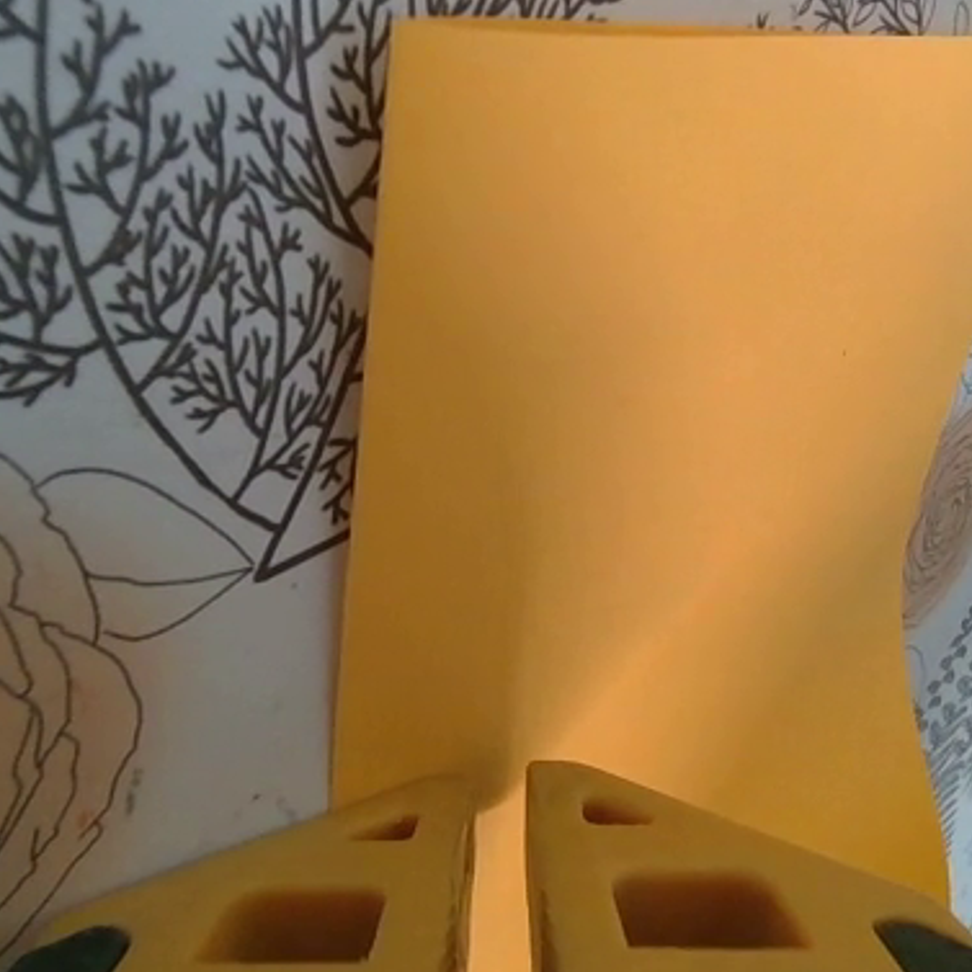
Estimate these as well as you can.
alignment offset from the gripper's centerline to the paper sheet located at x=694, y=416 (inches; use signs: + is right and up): (0.7, 1.3)
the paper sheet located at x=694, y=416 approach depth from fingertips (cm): 1.6
